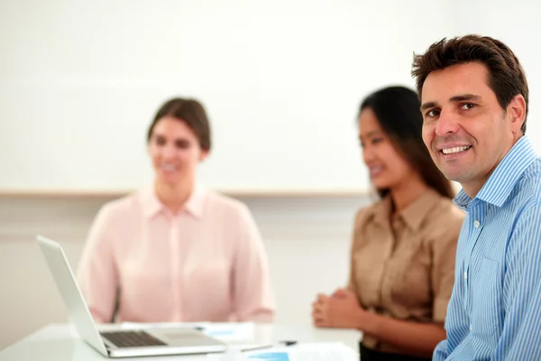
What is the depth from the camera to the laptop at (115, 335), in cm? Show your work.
Opposite edges: (36, 236), (225, 350)
Physical span across the view ≈ 43.7 cm
Span in the image = √((225 - 36)² + (350 - 236)²) = 221 px
Focal length ≈ 1230 px
Depth = focal length · physical span / span in the image = 1230 · 43.7 / 221 = 243.2 cm
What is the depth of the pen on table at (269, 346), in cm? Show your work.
Opposite edges: (241, 349), (297, 341)
Physical span across the view ≈ 11.4 cm
Span in the image = √((297 - 241)² + (349 - 341)²) = 57 px
Depth = focal length · physical span / span in the image = 1230 · 11.4 / 57 = 246.0 cm
